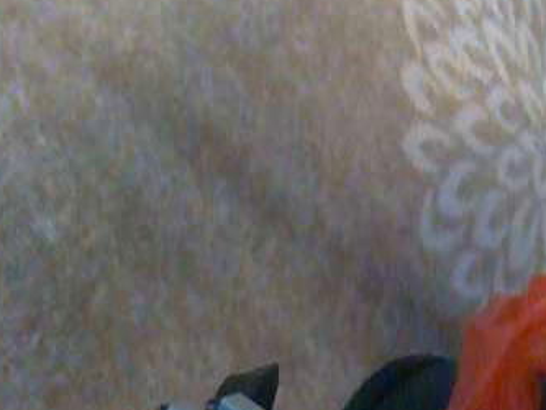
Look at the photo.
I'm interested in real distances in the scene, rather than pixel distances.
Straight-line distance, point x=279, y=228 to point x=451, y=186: 173 mm.
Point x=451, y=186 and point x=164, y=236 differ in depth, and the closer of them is point x=164, y=236.
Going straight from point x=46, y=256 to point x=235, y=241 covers 104 mm.
